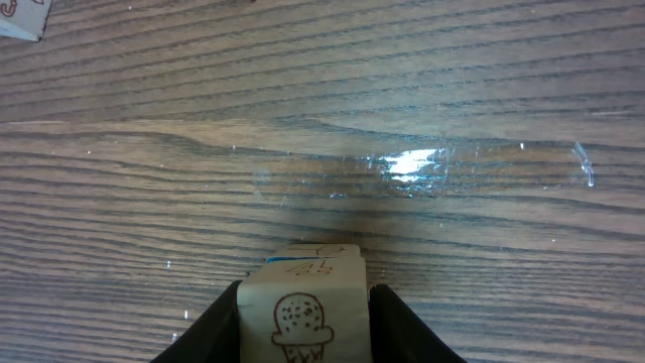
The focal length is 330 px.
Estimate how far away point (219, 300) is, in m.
0.08
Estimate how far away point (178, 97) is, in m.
0.15
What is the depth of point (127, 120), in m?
0.15
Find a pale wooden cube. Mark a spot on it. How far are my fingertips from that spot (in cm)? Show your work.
Where the fingertips would meet: at (318, 300), depth ≈ 9.5 cm
Pale wooden cube: at (303, 312), depth ≈ 7.6 cm
Ahead = object depth - fingertip depth = 7.6 - 9.5 = -1.9 cm
Right of the fingertips ≈ -0.3 cm
Down from the fingertips ≈ -0.4 cm
Straight-line distance = sqrt(ahead^2 + right^2 + down^2) = sqrt((-1.9)^2 + (-0.3)^2 + (-0.4)^2) = 2.0 cm
